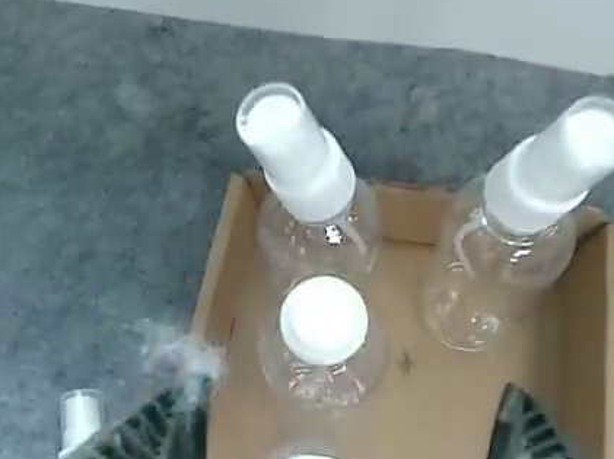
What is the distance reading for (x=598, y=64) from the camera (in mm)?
336

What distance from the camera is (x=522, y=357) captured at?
0.911 feet

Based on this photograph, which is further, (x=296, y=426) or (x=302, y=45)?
(x=302, y=45)

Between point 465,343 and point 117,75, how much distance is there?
0.23 m

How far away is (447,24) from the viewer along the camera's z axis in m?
0.34

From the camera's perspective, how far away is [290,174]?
0.17 metres

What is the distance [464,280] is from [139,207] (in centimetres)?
16.9

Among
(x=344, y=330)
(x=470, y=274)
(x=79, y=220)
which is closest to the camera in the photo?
(x=344, y=330)

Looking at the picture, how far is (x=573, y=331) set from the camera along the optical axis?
268 mm

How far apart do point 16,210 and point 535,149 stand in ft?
0.84

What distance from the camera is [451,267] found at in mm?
228

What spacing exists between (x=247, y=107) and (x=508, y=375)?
17.2 cm

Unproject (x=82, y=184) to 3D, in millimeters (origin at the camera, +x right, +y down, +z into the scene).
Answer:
(-113, -23, 329)

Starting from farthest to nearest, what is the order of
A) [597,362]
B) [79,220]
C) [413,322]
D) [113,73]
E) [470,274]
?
1. [113,73]
2. [79,220]
3. [413,322]
4. [597,362]
5. [470,274]

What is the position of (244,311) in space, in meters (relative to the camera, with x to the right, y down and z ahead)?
(-0.028, 0.037, 0.292)

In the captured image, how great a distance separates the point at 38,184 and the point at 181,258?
0.290 feet

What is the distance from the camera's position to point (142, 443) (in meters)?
0.10

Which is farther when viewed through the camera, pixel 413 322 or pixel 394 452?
pixel 413 322

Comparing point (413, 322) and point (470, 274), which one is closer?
point (470, 274)

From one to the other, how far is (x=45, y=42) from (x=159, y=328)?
18.7 centimetres

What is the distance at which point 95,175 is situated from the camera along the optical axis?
1.084ft

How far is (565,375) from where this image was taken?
0.27m

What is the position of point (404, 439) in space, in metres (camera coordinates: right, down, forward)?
(0.040, 0.085, 0.266)
